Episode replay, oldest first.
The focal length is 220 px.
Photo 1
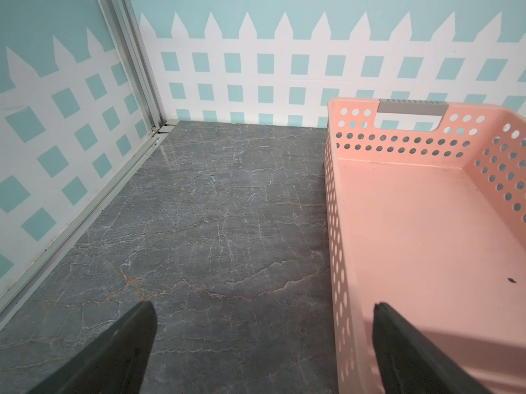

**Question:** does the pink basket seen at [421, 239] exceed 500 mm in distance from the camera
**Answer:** No.

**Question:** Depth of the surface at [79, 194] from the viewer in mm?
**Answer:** 332 mm.

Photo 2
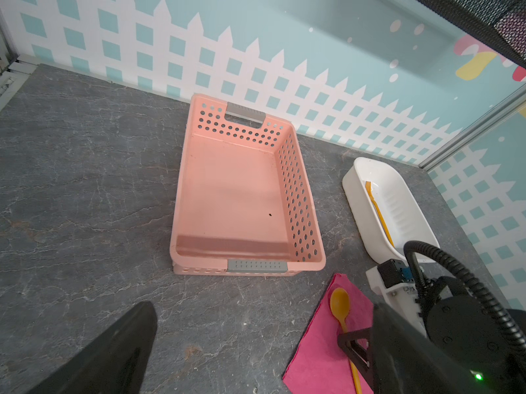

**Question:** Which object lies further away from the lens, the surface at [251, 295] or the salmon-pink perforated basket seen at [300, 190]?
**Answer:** The salmon-pink perforated basket seen at [300, 190].

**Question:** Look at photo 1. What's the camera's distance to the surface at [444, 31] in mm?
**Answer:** 323 mm.

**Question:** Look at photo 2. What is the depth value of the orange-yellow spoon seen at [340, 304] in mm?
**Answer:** 376 mm.

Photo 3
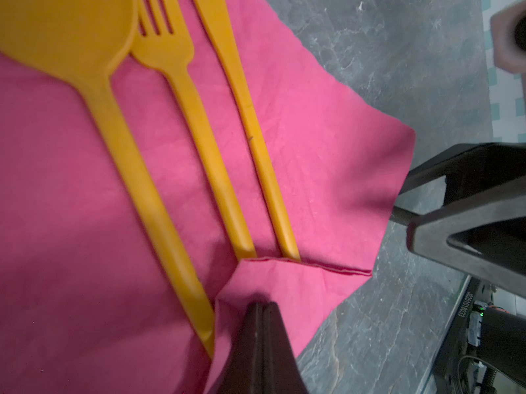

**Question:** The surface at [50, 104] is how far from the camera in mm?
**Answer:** 61 mm.

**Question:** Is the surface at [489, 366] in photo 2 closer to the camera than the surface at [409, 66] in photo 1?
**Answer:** Yes.

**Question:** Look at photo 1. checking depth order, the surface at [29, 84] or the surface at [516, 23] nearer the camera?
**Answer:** The surface at [29, 84].

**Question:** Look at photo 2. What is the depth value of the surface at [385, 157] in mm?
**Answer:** 797 mm.

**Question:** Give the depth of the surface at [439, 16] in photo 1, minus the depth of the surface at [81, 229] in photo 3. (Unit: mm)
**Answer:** 249 mm.

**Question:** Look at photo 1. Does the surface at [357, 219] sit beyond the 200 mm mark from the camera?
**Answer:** Yes.

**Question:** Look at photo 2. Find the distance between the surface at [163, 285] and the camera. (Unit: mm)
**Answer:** 298 mm.

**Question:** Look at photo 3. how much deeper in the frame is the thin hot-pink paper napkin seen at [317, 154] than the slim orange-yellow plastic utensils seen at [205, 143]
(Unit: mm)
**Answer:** 39 mm.

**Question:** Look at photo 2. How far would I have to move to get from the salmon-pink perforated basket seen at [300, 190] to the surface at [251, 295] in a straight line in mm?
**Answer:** 183 mm.

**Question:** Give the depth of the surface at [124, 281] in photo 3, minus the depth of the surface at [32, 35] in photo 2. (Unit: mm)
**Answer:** -328 mm.

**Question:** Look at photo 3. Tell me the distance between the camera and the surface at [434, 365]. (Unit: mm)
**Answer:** 231 mm.

